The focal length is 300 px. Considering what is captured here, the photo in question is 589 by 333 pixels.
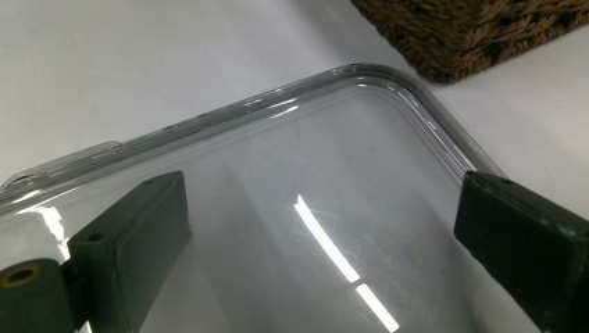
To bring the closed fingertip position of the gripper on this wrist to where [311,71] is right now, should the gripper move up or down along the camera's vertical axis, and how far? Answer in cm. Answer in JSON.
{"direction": "up", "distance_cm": 5.1}

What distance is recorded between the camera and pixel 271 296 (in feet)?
0.314

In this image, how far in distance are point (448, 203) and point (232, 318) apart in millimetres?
84

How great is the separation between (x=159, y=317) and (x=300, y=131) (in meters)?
0.083

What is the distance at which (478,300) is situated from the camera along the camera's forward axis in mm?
94

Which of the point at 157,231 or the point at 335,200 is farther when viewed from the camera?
the point at 335,200

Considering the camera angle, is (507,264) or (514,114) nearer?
(507,264)

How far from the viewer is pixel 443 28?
0.116m

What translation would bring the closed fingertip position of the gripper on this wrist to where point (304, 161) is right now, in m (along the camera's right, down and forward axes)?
(-0.005, -0.008, 0.006)

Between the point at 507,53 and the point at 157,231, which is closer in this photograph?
the point at 157,231

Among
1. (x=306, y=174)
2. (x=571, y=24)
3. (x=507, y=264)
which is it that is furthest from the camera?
(x=571, y=24)

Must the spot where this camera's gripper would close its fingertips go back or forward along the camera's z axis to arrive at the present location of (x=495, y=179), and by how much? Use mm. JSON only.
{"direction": "back", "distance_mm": 37}

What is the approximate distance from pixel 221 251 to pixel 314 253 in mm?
32

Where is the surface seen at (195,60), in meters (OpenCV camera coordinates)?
(-0.048, -0.052, 0.147)

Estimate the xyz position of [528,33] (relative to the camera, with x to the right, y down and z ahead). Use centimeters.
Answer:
(10.2, -5.8, 13.1)

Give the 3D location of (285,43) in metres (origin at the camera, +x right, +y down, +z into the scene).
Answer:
(-0.004, -0.062, 0.152)

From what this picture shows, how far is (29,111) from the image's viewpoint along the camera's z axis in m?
0.134

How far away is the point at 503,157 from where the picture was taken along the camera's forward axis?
11.9cm

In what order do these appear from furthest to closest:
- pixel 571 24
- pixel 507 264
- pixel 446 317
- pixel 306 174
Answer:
pixel 571 24 > pixel 306 174 > pixel 446 317 > pixel 507 264

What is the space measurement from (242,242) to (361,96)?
8.0 centimetres

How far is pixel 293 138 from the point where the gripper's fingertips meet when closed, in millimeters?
23

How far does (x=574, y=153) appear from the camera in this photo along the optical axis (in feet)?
0.390

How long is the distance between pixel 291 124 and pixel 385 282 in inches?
2.76

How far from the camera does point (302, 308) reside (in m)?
0.094

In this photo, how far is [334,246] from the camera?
10.3 cm

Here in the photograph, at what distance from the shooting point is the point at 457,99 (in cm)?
13.2
